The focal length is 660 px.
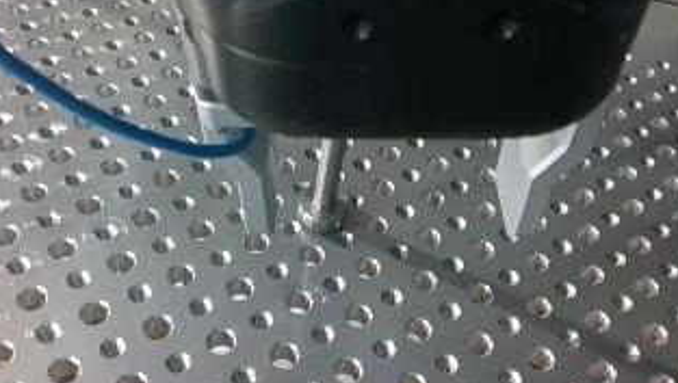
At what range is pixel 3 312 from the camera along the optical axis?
7.93 inches

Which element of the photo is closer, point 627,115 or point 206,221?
point 206,221

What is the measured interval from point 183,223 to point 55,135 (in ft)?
0.22

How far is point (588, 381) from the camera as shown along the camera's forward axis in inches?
8.24

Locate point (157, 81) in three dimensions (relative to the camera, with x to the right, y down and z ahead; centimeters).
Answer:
(-7.8, -4.7, 28.1)

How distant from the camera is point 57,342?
0.645ft

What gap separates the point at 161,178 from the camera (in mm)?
245

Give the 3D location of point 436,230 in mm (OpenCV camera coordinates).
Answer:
(36, 14, 244)

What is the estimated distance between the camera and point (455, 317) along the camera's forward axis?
220 mm

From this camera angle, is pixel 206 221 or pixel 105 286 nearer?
pixel 105 286

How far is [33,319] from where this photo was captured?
20.1 centimetres

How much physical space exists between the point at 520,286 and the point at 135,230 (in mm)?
135

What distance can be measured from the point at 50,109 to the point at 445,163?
15.9 centimetres

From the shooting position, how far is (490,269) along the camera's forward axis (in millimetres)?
236

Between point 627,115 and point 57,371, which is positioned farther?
point 627,115

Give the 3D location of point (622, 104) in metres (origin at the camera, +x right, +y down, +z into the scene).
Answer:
(0.133, -0.041, 0.309)

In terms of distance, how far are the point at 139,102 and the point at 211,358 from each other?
12.1 cm

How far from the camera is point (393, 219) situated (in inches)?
9.67

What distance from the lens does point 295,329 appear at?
20.9 cm

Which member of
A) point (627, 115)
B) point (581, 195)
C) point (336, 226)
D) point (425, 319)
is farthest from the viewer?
point (627, 115)

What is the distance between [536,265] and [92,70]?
19.8 cm

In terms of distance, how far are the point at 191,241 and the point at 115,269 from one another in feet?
0.09

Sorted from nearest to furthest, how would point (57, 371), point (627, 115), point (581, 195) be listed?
point (57, 371)
point (581, 195)
point (627, 115)
